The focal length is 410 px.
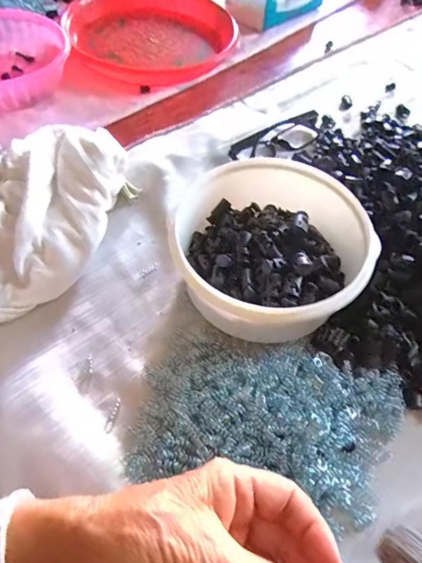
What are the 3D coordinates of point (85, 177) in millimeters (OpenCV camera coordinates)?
(-122, -101, 398)

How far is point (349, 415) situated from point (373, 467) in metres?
0.040

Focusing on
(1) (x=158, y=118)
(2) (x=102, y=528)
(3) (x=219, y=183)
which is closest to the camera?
(2) (x=102, y=528)

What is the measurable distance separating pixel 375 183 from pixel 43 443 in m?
0.380

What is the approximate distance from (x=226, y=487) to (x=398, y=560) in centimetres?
8.5

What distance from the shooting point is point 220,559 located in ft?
0.618

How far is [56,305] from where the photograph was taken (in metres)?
0.377

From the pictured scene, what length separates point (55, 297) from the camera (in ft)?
1.249

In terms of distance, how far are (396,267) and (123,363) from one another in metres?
0.253

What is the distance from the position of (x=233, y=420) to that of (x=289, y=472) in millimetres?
53

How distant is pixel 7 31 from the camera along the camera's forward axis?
0.606 meters

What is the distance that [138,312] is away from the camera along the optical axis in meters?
0.380

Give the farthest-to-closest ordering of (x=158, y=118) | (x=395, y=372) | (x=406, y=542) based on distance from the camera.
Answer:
1. (x=158, y=118)
2. (x=395, y=372)
3. (x=406, y=542)

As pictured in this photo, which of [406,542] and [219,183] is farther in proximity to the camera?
[219,183]

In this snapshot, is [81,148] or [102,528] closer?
[102,528]

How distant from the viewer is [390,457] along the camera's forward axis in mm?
314

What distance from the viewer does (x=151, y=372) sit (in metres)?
0.343

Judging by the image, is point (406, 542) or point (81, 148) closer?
point (406, 542)

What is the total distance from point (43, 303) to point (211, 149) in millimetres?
259

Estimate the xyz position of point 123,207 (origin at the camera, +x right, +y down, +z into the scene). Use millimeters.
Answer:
(-95, -80, 444)

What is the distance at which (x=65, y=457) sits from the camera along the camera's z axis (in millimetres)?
300

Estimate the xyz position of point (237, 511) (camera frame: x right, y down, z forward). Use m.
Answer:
(0.014, 0.125, 0.222)

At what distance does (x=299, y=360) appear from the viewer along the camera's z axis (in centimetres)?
34.6
